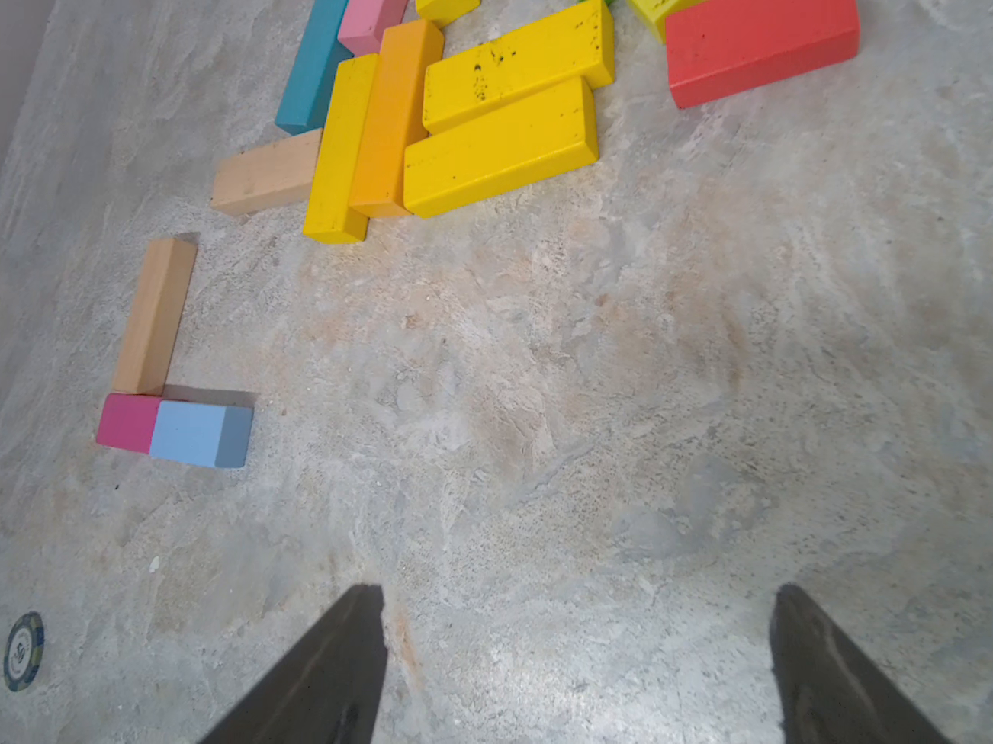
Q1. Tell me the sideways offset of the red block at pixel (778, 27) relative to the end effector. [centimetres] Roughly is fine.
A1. Looks like 7 centimetres to the right.

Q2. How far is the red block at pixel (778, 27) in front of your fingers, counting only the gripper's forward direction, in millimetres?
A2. Roughly 132 millimetres.

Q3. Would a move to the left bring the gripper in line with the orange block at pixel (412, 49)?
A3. yes

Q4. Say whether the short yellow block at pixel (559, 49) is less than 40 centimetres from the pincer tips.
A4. yes

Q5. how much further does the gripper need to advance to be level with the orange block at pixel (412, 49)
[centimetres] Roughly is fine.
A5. Around 22 centimetres forward.

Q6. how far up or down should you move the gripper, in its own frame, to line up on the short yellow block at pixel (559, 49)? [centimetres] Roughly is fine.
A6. Go 8 centimetres up.

